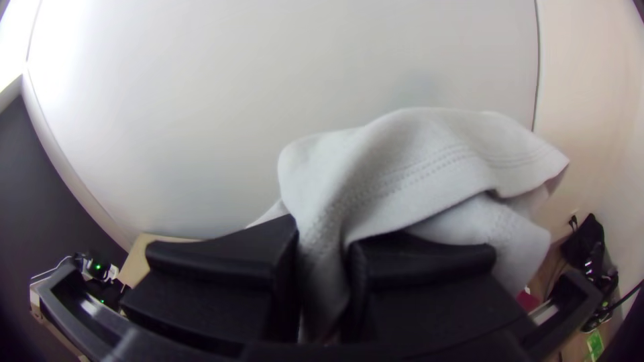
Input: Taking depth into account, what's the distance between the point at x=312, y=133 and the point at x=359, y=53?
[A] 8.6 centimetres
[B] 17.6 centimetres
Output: [B]
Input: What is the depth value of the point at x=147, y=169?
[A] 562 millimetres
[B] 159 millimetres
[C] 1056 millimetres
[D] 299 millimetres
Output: [A]
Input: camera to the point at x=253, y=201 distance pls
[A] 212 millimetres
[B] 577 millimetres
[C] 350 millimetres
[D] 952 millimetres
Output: [B]
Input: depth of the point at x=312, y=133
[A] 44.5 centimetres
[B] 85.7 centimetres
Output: [A]
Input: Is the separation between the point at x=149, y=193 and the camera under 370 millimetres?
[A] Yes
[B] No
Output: [B]
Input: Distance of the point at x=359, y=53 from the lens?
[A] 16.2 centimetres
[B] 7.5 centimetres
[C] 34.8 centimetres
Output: [C]
